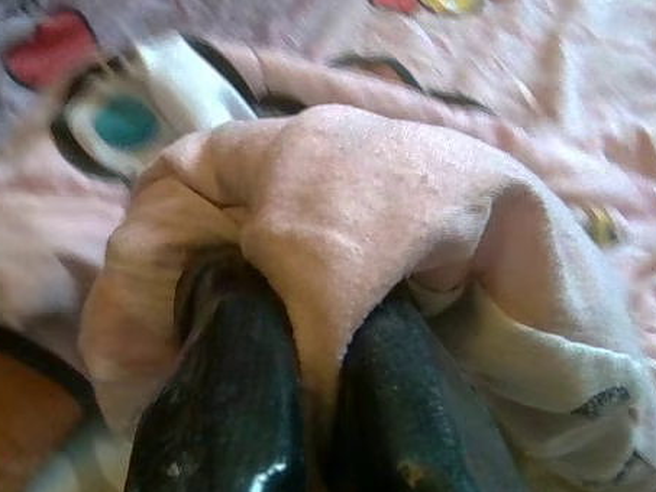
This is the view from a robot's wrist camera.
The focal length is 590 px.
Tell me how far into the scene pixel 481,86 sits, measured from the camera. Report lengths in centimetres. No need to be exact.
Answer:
40cm
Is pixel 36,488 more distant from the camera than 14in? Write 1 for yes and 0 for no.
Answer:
0
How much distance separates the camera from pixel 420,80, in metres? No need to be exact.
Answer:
0.41m
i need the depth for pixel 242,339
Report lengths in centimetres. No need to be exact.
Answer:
6cm
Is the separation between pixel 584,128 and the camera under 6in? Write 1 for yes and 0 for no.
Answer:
0
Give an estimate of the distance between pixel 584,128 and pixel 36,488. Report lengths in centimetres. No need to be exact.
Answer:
36cm
